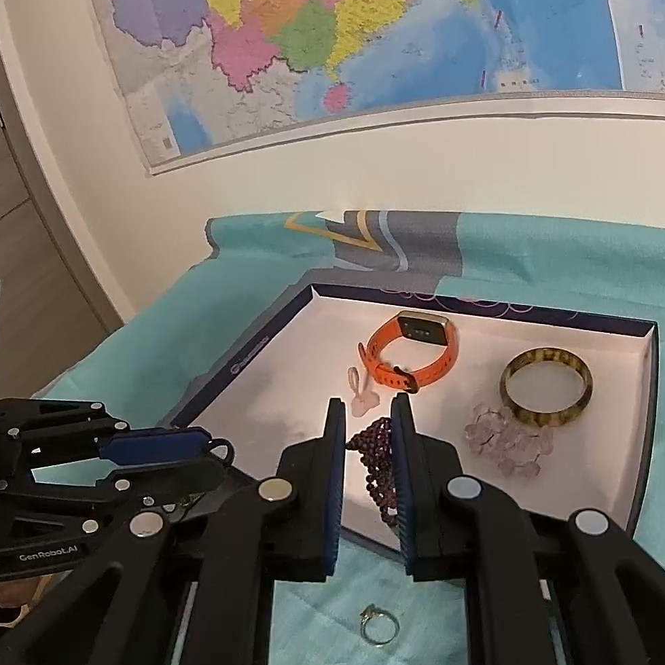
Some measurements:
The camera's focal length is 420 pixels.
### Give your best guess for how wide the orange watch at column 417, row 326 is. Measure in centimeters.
6.9 centimeters

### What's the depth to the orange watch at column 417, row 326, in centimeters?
31.6 centimeters

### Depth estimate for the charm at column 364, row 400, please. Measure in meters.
0.288 meters

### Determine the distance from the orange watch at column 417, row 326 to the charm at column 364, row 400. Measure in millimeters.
71 millimeters

